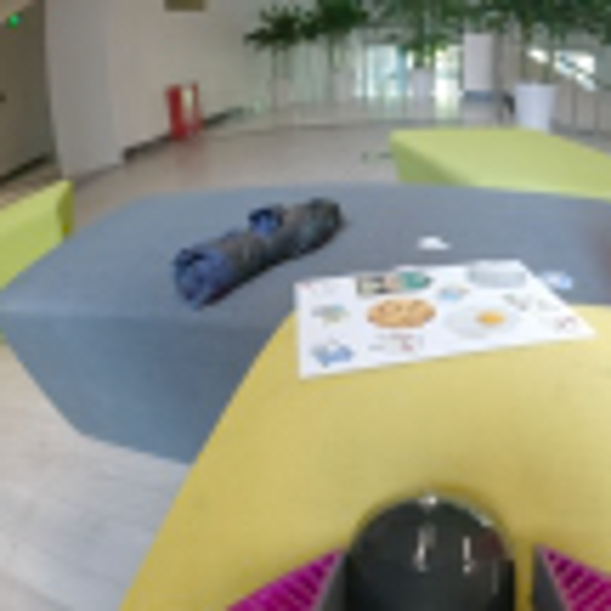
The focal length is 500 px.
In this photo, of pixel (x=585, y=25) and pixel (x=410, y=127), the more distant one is pixel (x=410, y=127).
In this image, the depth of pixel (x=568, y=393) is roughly 0.270 m.
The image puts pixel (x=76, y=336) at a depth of 0.677 m.
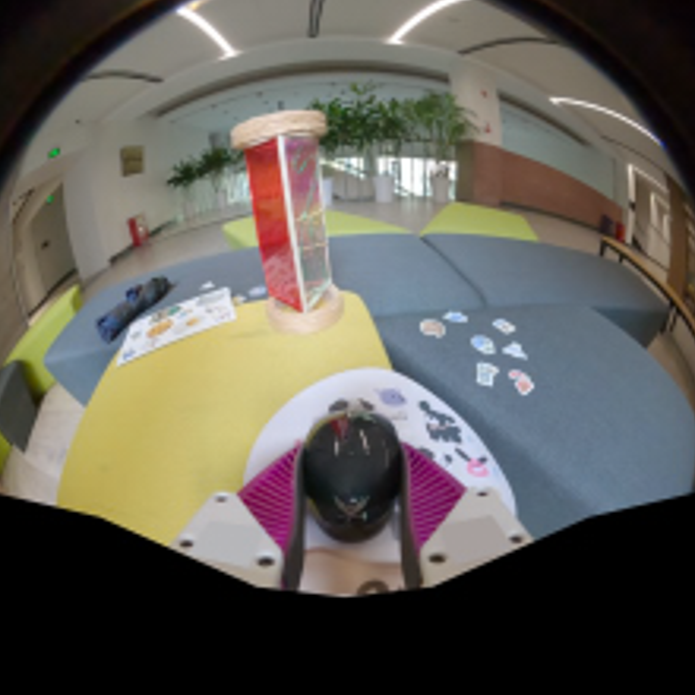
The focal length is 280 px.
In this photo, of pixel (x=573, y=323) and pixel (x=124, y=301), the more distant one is pixel (x=124, y=301).
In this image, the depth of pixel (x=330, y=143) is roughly 3.064 m.
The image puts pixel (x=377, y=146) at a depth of 3.767 m.
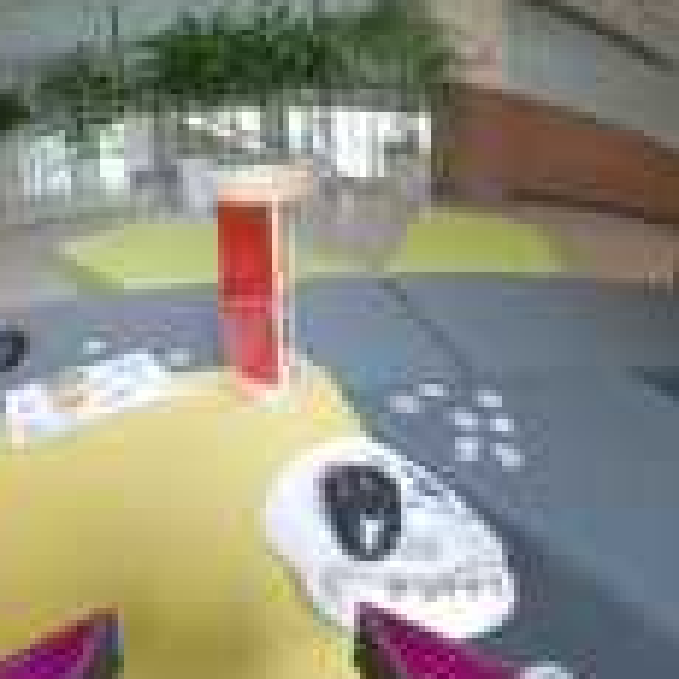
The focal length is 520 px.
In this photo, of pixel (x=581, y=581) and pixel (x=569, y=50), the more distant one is pixel (x=569, y=50).
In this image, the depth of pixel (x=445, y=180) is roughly 5.155 m.
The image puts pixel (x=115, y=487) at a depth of 0.436 m.
